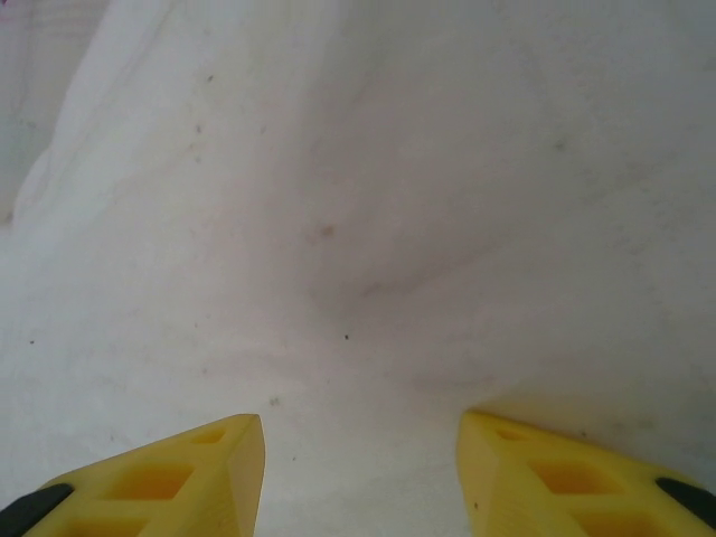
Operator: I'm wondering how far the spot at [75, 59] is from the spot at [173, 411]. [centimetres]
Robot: 13.8
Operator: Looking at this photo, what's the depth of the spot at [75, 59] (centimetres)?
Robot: 16.7
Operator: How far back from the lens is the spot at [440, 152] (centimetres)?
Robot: 9.0
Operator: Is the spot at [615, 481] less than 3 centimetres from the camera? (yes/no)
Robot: No
